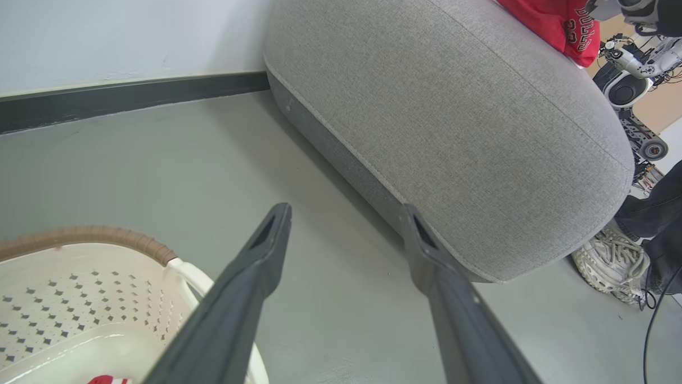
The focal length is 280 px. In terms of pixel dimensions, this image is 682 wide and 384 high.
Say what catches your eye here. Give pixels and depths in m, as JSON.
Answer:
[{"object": "seat", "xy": [460, 129], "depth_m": 0.323}]

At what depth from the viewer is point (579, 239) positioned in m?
0.305

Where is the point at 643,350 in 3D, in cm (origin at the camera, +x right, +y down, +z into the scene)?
(79.9, 41.8, 63.8)

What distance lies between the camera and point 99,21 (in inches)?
12.63

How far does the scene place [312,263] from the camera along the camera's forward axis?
41.7cm

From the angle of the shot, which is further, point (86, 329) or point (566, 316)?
point (566, 316)

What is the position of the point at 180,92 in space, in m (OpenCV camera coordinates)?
(-0.273, -0.169, 0.468)

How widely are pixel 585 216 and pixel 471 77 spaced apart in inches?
7.86

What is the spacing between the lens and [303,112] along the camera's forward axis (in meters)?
0.453

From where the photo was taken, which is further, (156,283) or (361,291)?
(361,291)

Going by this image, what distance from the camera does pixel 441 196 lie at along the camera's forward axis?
357mm

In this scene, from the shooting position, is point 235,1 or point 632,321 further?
point 632,321

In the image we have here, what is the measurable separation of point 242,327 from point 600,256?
0.984 meters

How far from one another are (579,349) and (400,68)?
69.2 centimetres

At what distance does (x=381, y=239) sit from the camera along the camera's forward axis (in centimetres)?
51.5

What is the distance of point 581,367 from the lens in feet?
1.693

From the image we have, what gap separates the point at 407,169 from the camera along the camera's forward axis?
0.375m

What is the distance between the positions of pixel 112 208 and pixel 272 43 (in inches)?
13.13
